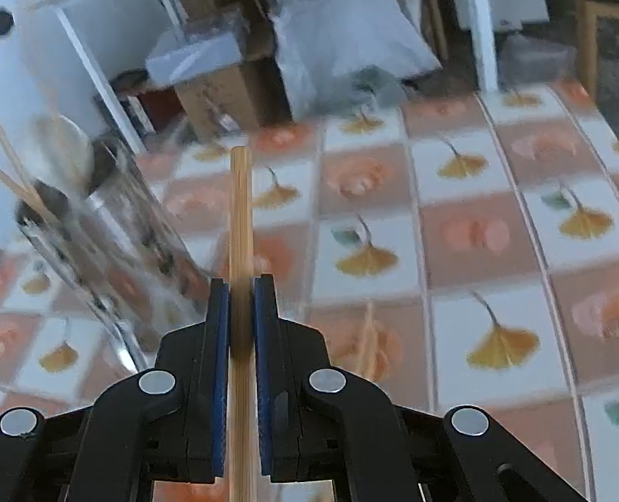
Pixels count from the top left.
point (282, 349) z distance from camera: 4 in
point-to-point distance point (430, 351)–point (282, 349): 9 in
3D distance between point (373, 309) and point (322, 474): 11 in
point (322, 474) camera distance: 3 in
depth difference (point (430, 351) farther than point (94, 497)): 10 in
point (541, 388) z-depth: 10 in
point (572, 382) depth: 10 in
